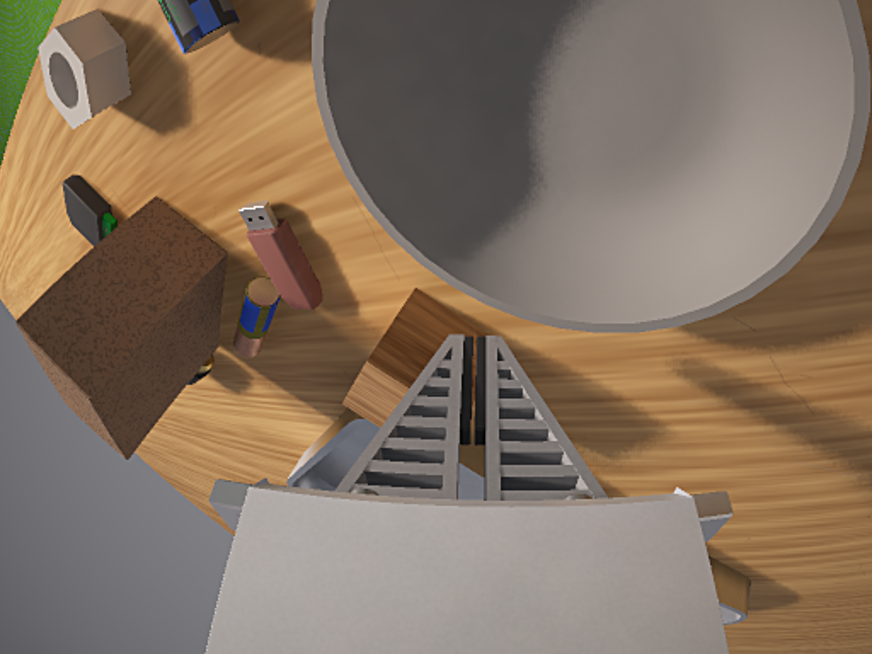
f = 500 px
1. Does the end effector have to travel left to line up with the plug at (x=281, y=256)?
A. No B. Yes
B.
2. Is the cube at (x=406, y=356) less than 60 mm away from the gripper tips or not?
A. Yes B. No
A.
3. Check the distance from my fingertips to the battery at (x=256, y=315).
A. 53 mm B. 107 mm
B.
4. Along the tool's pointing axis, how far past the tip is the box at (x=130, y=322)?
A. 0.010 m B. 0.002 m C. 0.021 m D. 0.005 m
C.
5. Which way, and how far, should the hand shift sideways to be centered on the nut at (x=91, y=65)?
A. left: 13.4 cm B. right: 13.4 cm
A.
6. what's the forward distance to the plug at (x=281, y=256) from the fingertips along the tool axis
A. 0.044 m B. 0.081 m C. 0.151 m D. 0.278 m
A.
